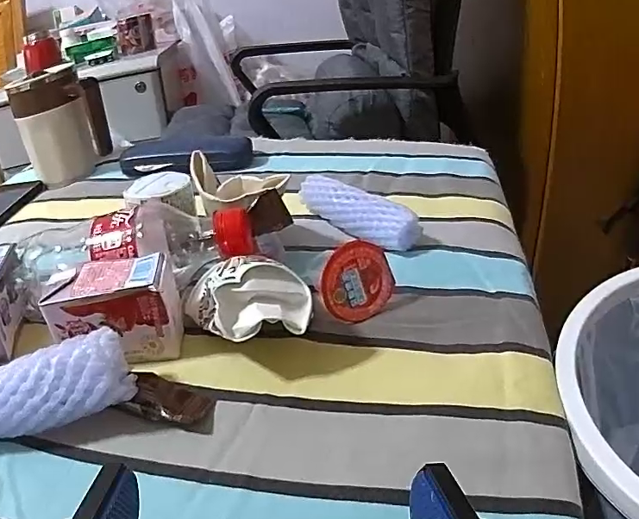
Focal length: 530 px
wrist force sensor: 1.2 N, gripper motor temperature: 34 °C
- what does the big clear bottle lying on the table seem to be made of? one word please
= plastic
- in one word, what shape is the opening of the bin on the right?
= round
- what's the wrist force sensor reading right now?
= the wrist force sensor reads 1.2 N.
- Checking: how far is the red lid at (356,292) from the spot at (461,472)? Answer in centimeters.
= 12.5
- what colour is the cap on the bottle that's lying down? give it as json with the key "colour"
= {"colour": "red"}
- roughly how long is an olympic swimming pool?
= 50 metres
